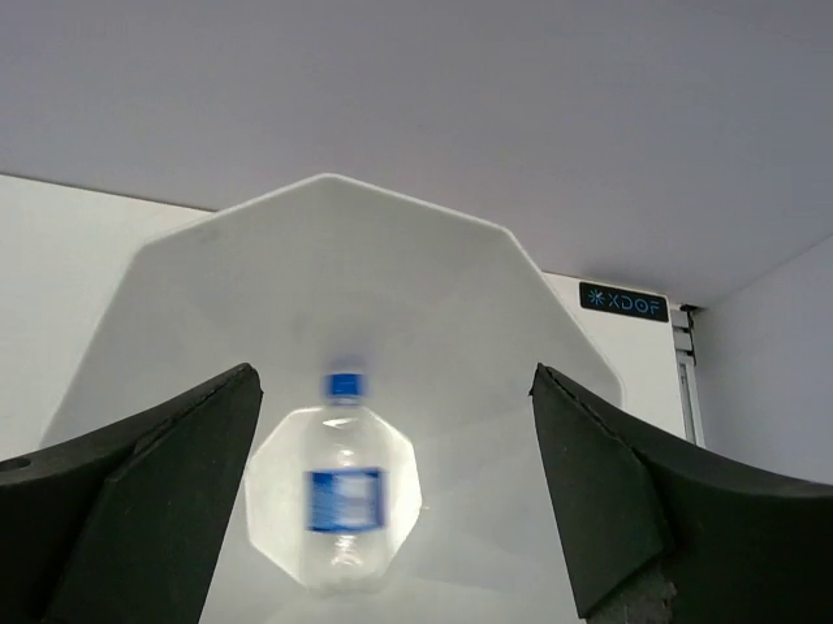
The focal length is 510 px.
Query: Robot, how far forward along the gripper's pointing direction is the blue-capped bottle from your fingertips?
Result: Roughly 0.028m.
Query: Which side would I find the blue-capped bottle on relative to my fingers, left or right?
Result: Left.
